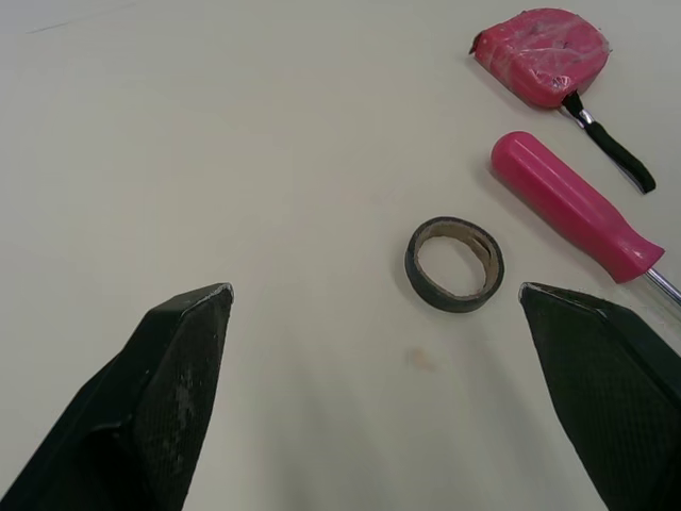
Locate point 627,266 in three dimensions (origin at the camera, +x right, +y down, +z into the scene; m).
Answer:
(0.123, 0.005, 0.179)

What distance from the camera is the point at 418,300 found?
0.18m

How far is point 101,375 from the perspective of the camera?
0.06 meters

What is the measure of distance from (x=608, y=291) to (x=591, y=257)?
1.7 cm

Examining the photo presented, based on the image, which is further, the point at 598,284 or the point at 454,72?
the point at 454,72

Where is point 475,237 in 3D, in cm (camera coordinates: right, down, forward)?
(6.0, -0.8, 19.2)

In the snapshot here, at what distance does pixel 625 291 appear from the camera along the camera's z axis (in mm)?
186

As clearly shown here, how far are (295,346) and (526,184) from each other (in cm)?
12.8

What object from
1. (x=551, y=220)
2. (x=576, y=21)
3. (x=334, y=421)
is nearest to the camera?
(x=334, y=421)

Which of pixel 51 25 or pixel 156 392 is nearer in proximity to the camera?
pixel 156 392

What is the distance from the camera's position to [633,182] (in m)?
0.21

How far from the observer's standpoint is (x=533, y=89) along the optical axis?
0.22m

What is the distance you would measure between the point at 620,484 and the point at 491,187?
0.525ft

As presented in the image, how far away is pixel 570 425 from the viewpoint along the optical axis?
8.0 cm

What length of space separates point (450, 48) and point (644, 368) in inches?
9.30

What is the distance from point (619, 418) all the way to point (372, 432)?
4.17 inches

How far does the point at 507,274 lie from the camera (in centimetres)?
18.8

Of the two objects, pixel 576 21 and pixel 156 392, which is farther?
pixel 576 21

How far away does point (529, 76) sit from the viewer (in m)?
0.22

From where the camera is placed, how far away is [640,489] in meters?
0.06

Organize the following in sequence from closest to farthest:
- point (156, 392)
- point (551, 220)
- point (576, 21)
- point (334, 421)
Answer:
point (156, 392) → point (334, 421) → point (551, 220) → point (576, 21)

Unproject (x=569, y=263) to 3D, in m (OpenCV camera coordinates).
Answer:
(0.104, 0.004, 0.190)

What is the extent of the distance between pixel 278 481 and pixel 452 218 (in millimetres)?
131
